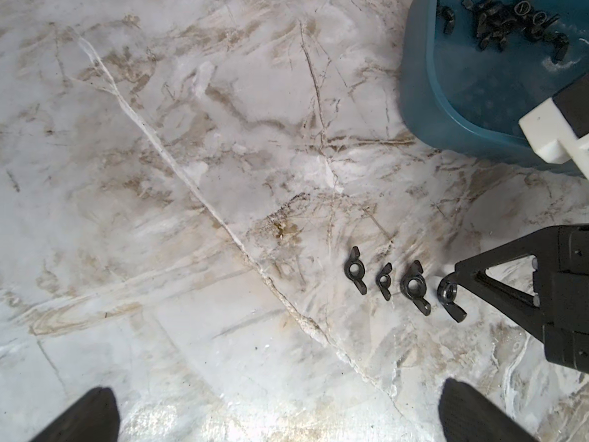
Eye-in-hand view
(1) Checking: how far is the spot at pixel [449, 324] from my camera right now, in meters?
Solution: 0.286 m
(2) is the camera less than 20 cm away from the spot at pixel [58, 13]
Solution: no
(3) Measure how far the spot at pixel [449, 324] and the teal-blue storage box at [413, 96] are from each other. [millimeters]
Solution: 174 mm
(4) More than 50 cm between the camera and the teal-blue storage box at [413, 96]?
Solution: no
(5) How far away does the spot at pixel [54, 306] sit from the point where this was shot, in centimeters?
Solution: 23.5 cm
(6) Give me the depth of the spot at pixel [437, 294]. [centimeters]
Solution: 28.3 cm
